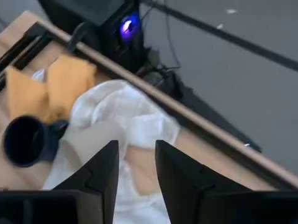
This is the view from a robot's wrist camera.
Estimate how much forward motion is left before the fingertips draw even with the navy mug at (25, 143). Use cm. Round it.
~29 cm

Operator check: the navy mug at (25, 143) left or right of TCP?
left

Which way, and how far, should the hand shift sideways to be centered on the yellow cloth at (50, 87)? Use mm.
left by 177 mm

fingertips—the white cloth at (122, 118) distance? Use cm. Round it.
~34 cm

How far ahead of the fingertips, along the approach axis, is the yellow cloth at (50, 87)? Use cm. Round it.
~37 cm

